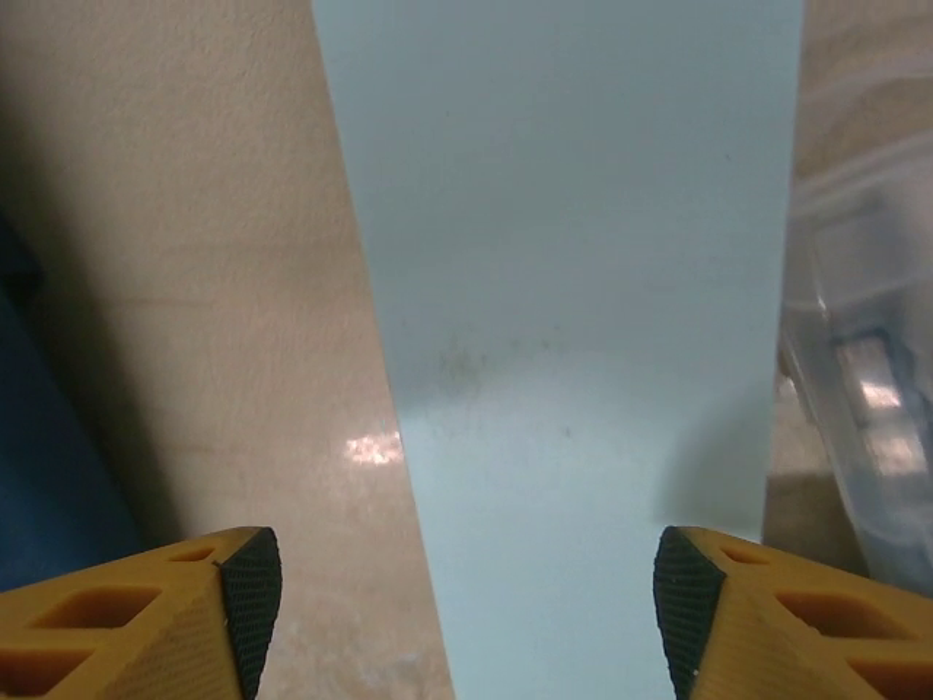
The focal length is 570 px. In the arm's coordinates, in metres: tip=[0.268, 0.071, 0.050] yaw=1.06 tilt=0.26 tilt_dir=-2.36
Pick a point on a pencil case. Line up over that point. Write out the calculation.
Pencil case: pixel (585, 290)
Going straight down, the gripper lands at: (500, 492)
Error right in the image: about 0.014 m
Error up in the image: about 0.042 m
Image right, in the arm's axes = (cos(yaw), sin(yaw)) = (cos(1.06), sin(1.06)) = (0.489, 0.872)
Image up, in the arm's axes = (-sin(yaw), cos(yaw)) = (-0.872, 0.489)
Move = error right * image right + error up * image up = 0.014 * (0.489, 0.872) + 0.042 * (-0.872, 0.489) = (-0.030, 0.033) m
New position = tip + move = (0.268, 0.071) + (-0.030, 0.033) = (0.238, 0.104) m
Distance to move = sqrt((-0.030)^2 + 0.033^2) = 0.045 m
Already lined up (within 0.02 m)? 0.045 >= 0.02, so no
